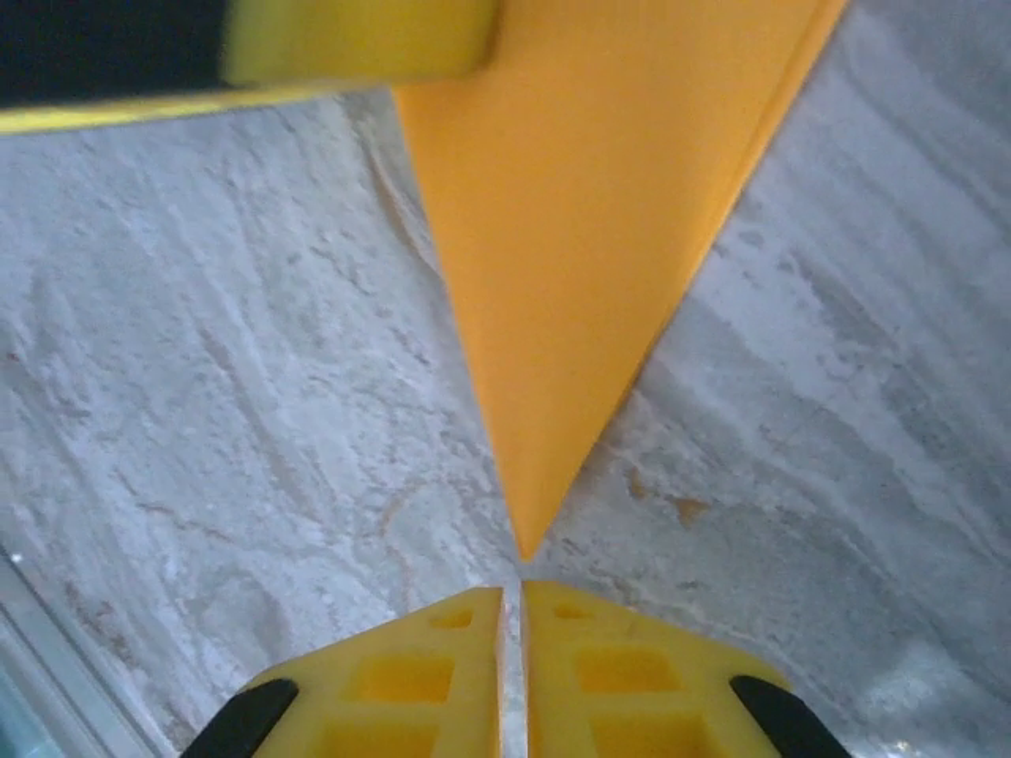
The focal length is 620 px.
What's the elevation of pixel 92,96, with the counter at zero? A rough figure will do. It's 5 centimetres up.
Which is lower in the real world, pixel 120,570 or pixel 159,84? Pixel 120,570 is lower.
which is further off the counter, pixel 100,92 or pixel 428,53 It's pixel 100,92.
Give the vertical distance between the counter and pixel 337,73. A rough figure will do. Its height is 3 centimetres.
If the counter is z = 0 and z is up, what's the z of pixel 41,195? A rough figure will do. Its height is 0 centimetres.
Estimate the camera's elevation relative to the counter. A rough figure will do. The camera is at 8 centimetres.
